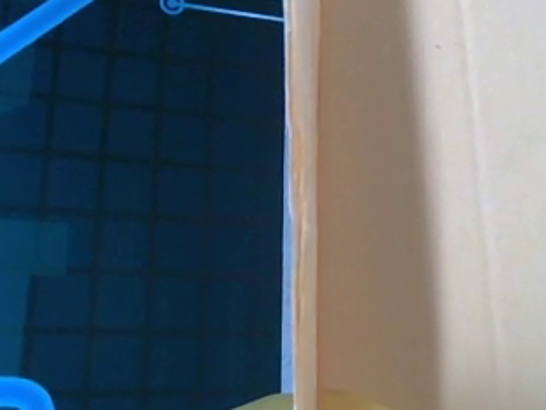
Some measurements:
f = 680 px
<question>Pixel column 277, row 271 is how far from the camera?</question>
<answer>46.8 cm</answer>
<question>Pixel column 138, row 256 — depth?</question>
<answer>44.6 cm</answer>
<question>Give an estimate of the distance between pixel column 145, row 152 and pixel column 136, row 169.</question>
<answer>1.3 cm</answer>
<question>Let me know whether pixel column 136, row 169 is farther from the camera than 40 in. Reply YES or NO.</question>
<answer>NO</answer>
